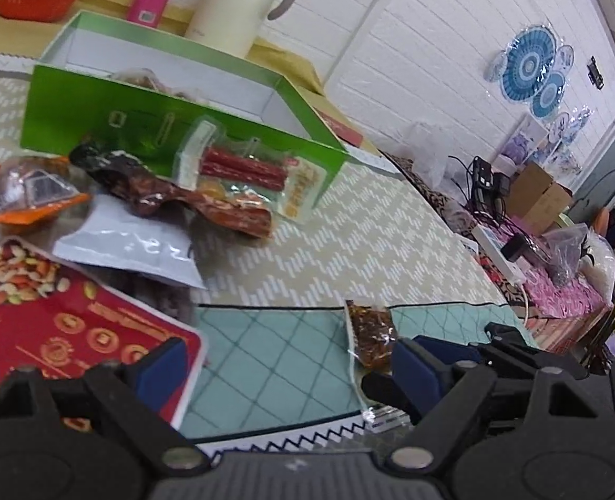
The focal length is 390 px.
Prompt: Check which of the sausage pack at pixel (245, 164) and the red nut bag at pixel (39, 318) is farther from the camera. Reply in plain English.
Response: The sausage pack is the farther one.

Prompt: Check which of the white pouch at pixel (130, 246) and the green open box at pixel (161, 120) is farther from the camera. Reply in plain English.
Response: The green open box is the farther one.

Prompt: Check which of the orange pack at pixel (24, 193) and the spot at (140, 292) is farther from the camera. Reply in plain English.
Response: The spot at (140, 292) is the farther one.

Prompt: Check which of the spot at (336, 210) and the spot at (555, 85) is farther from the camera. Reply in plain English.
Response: The spot at (555, 85) is the farther one.

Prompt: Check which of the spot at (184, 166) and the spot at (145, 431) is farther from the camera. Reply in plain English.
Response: The spot at (184, 166) is the farther one.

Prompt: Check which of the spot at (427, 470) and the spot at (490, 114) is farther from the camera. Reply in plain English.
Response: The spot at (490, 114) is the farther one.

